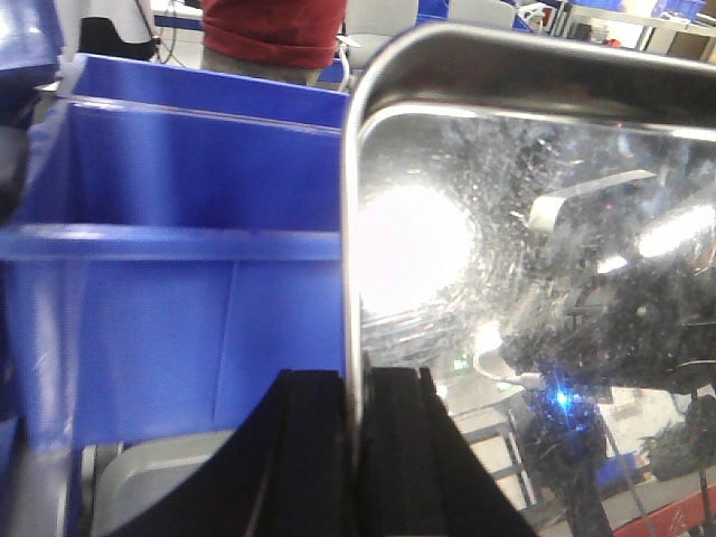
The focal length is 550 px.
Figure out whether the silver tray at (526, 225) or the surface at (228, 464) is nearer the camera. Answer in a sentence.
The surface at (228, 464) is the nearer one.
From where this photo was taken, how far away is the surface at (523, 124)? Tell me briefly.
About 179 millimeters from the camera.
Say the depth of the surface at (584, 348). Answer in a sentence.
The depth is 187 millimeters.
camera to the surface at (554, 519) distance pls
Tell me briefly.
About 194 millimeters from the camera.
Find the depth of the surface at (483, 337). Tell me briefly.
Somewhere near 171 millimeters.
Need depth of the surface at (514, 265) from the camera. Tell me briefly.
Estimated at 174 millimeters.
